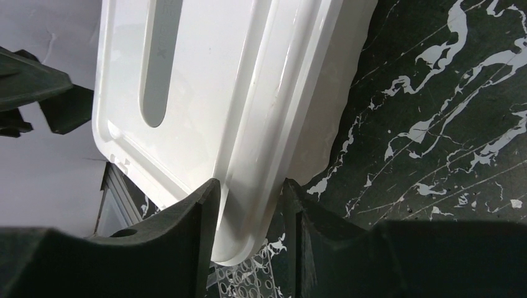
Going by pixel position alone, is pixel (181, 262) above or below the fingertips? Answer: Pixel (181, 262) appears below the fingertips in the picture.
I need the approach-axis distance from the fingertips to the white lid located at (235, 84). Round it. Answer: About 0.04 meters, forward only.
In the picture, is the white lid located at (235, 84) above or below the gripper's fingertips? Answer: The white lid located at (235, 84) appears above the gripper's fingertips in the picture.
